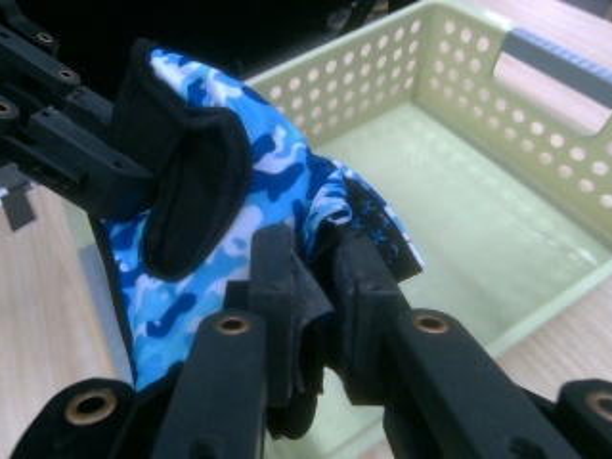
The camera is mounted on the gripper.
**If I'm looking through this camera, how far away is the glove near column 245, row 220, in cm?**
I'd say 9.7 centimetres.

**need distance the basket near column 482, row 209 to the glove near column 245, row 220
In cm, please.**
Around 24.0 centimetres.

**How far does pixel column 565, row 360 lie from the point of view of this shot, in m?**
0.238 metres.

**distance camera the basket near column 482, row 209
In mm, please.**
Estimated at 296 millimetres.

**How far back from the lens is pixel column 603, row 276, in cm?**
It's roughly 17.6 centimetres from the lens.

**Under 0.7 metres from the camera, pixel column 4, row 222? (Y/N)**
Y

